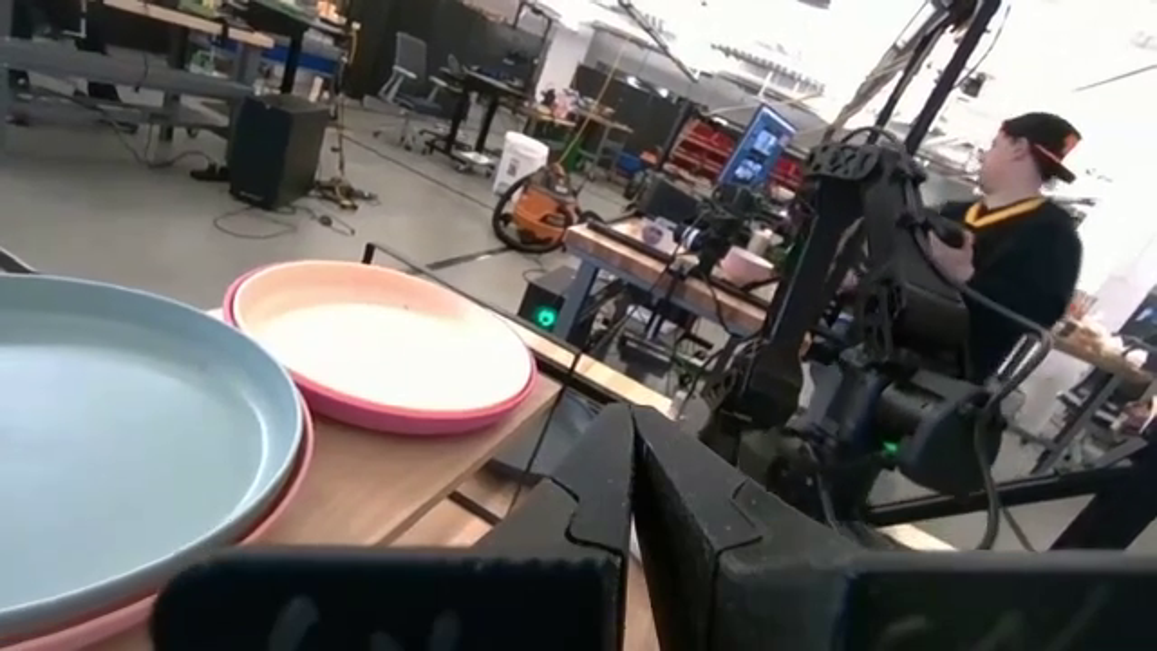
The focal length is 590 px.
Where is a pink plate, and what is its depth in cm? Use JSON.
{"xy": [407, 362], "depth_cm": 38.7}
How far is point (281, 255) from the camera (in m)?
2.816
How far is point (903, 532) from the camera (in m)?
0.725
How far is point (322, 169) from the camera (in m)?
4.003
